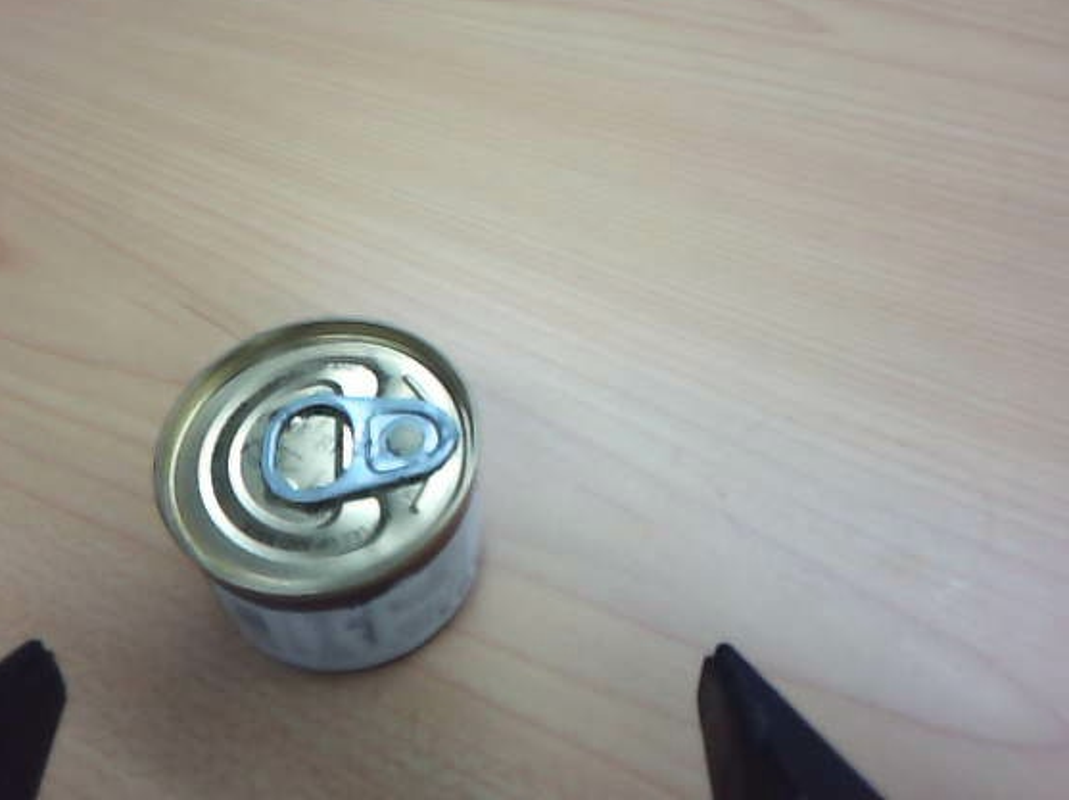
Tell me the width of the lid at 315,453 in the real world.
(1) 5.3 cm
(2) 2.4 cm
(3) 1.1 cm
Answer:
1
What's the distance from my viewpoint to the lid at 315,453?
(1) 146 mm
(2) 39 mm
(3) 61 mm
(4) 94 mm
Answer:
1
